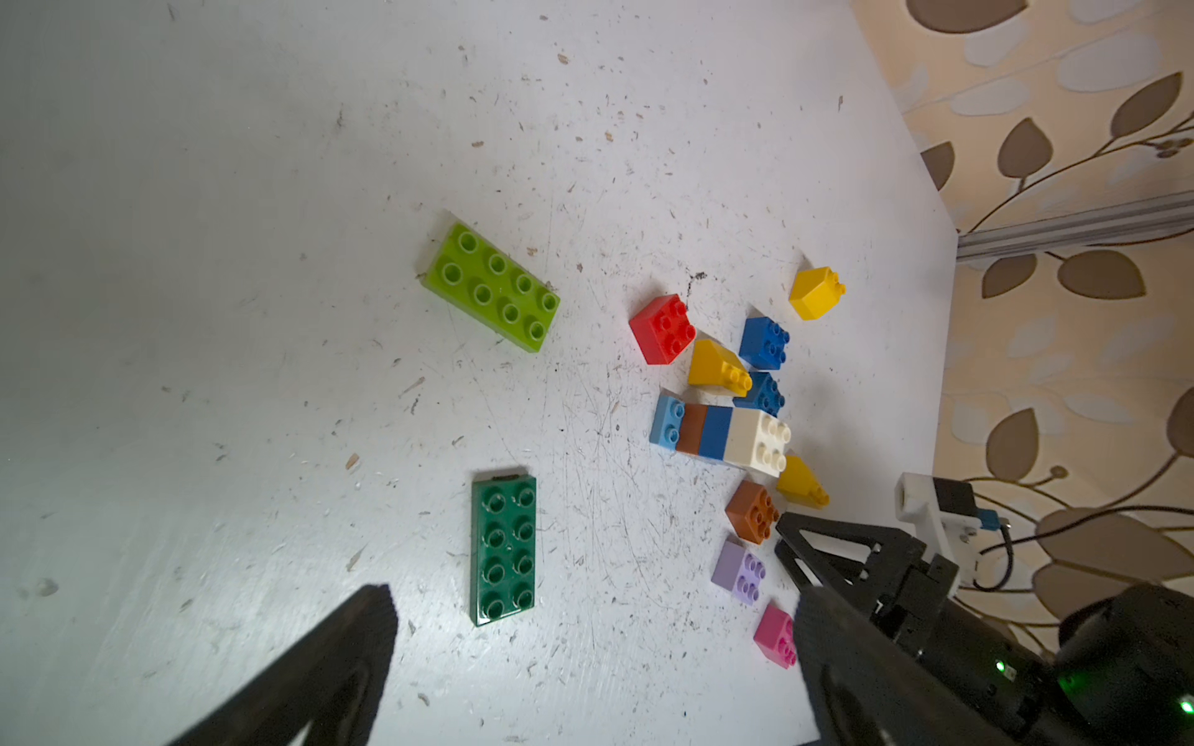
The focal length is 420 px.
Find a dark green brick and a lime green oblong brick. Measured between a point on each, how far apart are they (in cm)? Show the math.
Dark green brick: pixel (504, 498), depth ≈ 20.2 cm
Lime green oblong brick: pixel (474, 275), depth ≈ 19.6 cm
Offset across the image ≈ 10.1 cm
Depth offset = 20.2 - 19.6 = 0.6 cm
Straight-line distance = √(offset across the image² + depth offset²) = √(10.1² + 0.6²) = 10.1 cm
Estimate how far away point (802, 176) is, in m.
0.395
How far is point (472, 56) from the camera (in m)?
0.205
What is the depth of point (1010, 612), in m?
0.577
